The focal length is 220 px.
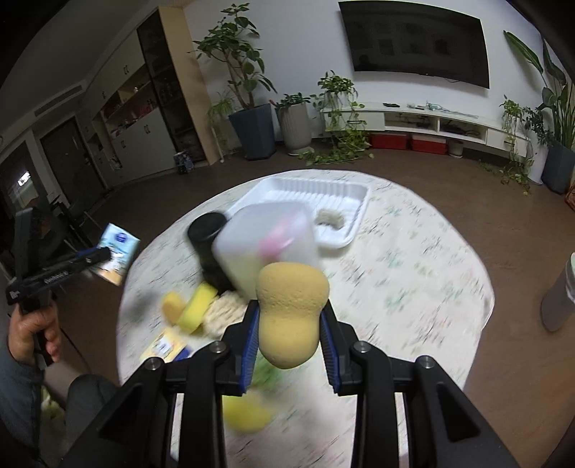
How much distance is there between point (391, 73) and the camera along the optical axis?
51.36 inches

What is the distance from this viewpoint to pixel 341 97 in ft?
4.77

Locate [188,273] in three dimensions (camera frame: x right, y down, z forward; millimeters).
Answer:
(-191, 44, 392)

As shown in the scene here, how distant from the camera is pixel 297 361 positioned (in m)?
0.10

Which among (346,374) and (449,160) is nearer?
(346,374)

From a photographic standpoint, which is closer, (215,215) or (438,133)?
(215,215)

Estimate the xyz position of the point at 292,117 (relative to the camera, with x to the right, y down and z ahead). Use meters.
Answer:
(0.041, -1.125, 1.628)

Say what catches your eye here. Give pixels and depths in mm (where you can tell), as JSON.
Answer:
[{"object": "tan sponge", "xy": [290, 313], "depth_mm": 104}, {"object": "white tray", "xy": [359, 194]}, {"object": "clear tub", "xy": [266, 245]}, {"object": "black cup", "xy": [208, 245], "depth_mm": 273}]

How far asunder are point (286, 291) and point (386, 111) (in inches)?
73.37

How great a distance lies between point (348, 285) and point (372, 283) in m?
0.04

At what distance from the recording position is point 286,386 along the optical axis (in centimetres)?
21.8

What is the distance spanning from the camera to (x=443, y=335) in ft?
0.69

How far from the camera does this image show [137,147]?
2.52 meters

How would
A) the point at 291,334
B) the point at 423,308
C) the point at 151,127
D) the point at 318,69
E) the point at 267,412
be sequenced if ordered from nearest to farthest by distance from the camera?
the point at 291,334 → the point at 267,412 → the point at 423,308 → the point at 318,69 → the point at 151,127

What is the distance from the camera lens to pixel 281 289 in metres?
0.11

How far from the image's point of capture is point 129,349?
284 millimetres

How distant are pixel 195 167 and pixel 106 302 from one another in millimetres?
1916

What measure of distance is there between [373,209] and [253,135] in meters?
1.83
